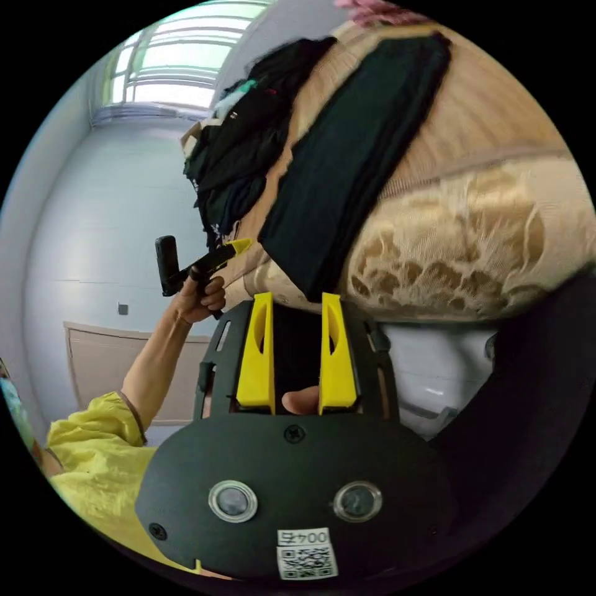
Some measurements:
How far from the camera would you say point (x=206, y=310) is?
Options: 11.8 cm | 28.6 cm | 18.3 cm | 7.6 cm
28.6 cm
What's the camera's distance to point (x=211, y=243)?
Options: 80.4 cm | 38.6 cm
80.4 cm
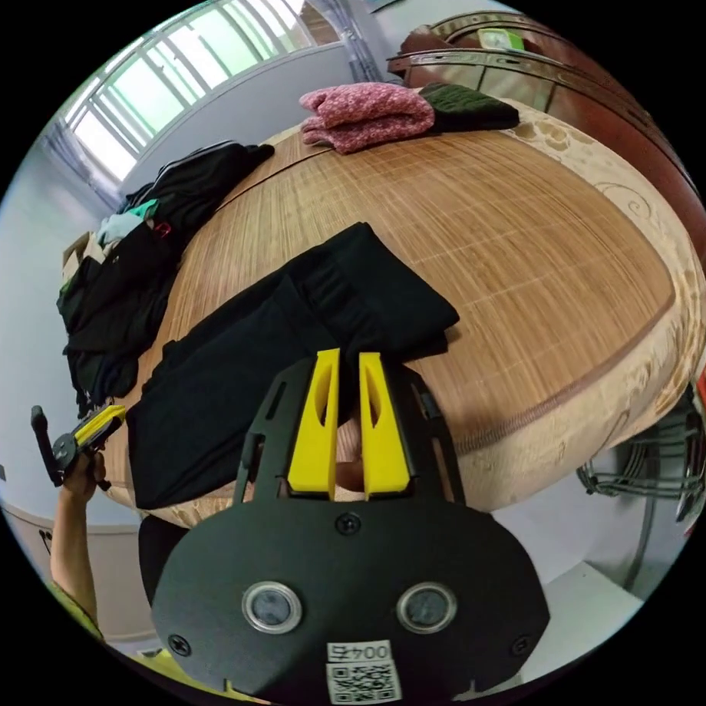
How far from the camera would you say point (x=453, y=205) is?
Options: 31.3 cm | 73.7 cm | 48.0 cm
31.3 cm
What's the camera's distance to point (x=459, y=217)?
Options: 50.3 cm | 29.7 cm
29.7 cm
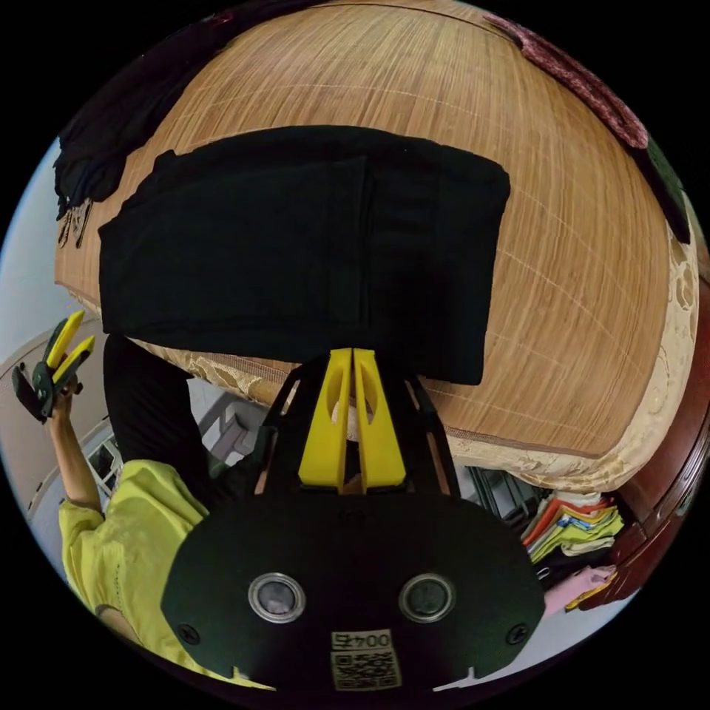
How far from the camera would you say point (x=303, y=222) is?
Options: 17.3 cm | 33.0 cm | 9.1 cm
17.3 cm
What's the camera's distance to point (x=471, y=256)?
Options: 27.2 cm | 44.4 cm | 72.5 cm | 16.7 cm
16.7 cm
